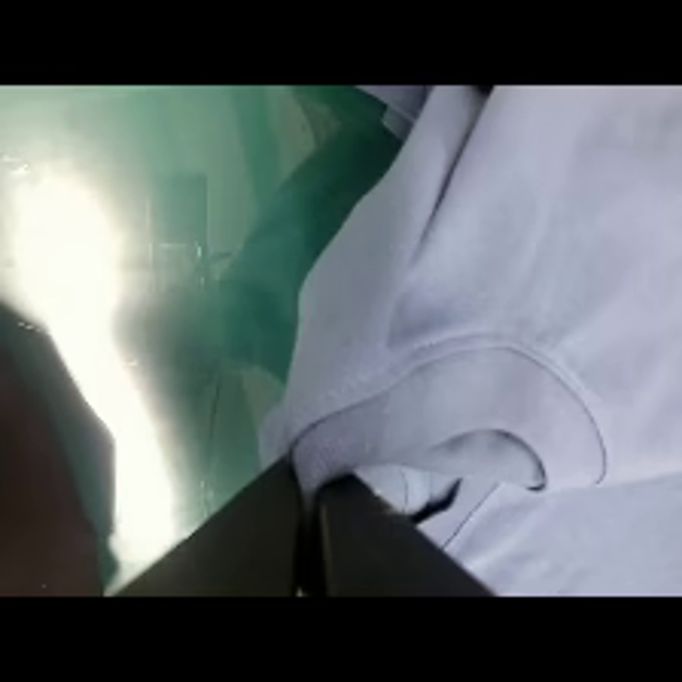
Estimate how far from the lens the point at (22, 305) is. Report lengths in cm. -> about 28.0 cm
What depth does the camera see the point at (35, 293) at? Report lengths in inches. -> about 11.0 in
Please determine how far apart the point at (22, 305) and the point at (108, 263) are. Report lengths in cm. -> about 3.6 cm
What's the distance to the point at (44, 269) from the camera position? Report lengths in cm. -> about 27.9 cm
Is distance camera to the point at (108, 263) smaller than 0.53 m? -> yes
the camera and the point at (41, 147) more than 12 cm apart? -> yes
